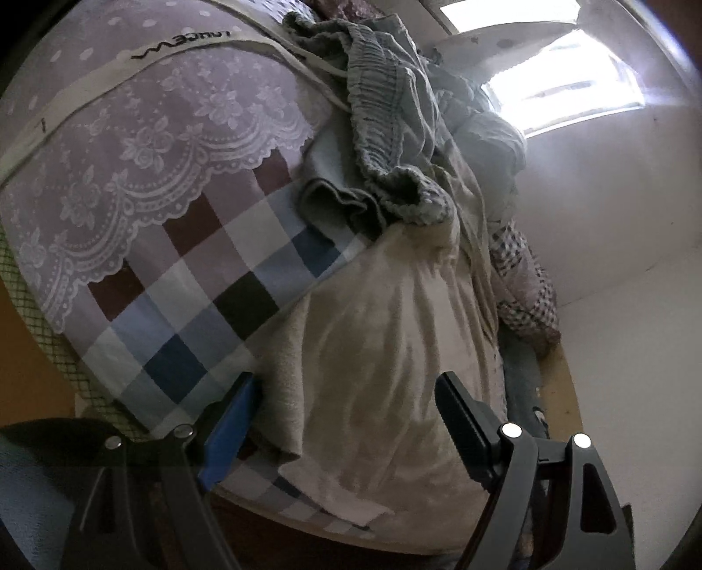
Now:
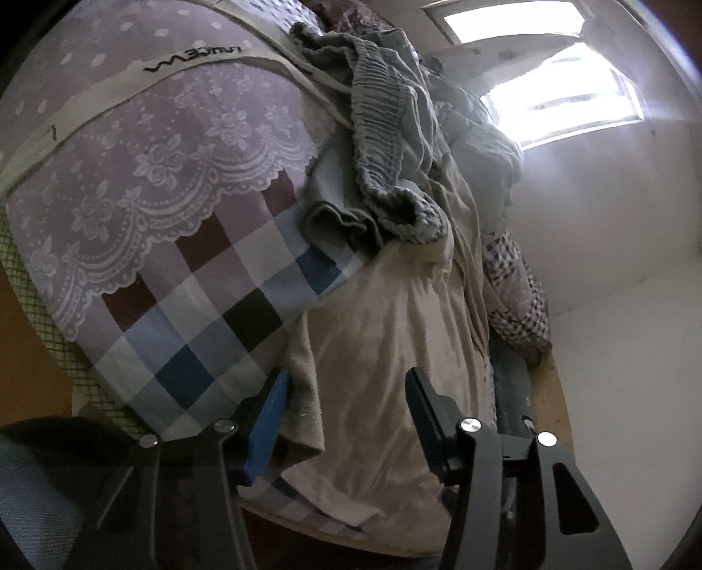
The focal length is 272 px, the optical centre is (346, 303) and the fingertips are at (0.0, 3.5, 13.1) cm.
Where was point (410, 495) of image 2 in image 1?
[420, 492]
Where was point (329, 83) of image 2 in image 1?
[324, 67]
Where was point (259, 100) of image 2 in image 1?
[250, 81]
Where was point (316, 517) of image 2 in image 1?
[322, 517]
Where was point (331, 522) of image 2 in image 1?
[337, 521]
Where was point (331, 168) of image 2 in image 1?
[328, 150]
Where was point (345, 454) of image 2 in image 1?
[351, 450]
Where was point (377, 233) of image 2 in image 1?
[379, 213]
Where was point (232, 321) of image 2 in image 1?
[224, 308]
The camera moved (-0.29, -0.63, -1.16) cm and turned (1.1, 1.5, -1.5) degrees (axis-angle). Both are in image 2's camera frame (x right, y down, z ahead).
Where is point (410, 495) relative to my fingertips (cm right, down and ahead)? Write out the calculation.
Same point in image 1: (420, 492)
Lens distortion: too large to triangulate
Depth ≈ 21.1 cm
Right of the camera ≈ 6.3 cm
Down from the camera ≈ 18.7 cm
Offset = (right, down, depth) − fingertips = (6.3, 18.7, 21.1) − (0.0, 3.5, 13.1) = (6.3, 15.2, 8.0) cm
If I closed now, would that point be between the fingertips? no
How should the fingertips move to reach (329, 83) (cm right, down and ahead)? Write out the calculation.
Same point in image 1: (324, 67)
Lens distortion: too large to triangulate
Depth ≈ 19.7 cm
Right of the camera ≈ -1.7 cm
Down from the camera ≈ -21.3 cm
Offset = (right, down, depth) − fingertips = (-1.7, -21.3, 19.7) − (0.0, 3.5, 13.1) = (-1.7, -24.8, 6.6) cm
If I closed now, would that point be between the fingertips? no
